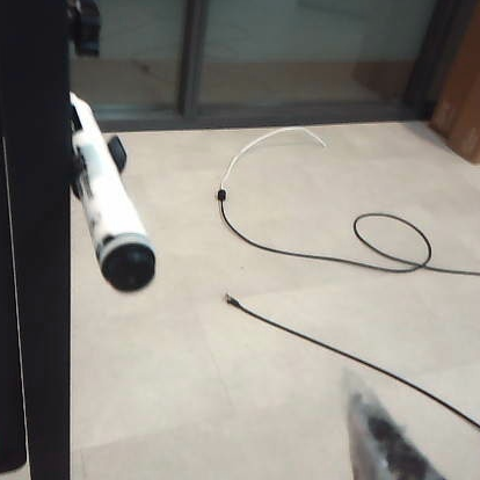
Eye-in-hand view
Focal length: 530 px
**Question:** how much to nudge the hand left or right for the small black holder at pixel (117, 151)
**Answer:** 2.6 cm left

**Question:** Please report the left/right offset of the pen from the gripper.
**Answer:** 2.3 cm left

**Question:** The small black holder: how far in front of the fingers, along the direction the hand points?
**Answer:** 12.3 cm

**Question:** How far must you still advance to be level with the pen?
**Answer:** 7.8 cm

